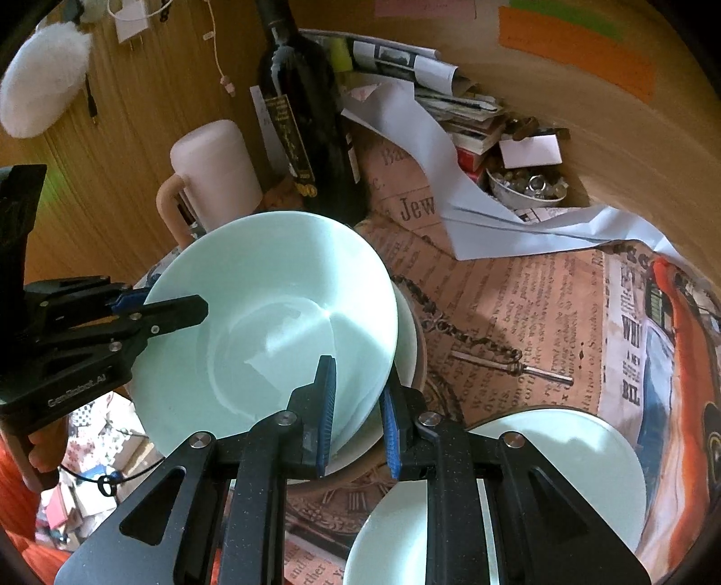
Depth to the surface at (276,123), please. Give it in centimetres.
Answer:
21.6 centimetres.
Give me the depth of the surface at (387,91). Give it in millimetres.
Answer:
220 millimetres.
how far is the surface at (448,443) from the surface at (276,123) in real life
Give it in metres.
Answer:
0.270 metres.
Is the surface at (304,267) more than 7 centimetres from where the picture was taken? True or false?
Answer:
True.
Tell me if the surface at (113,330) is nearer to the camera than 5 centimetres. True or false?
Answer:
False.
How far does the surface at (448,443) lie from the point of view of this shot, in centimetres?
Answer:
6.7 centimetres.
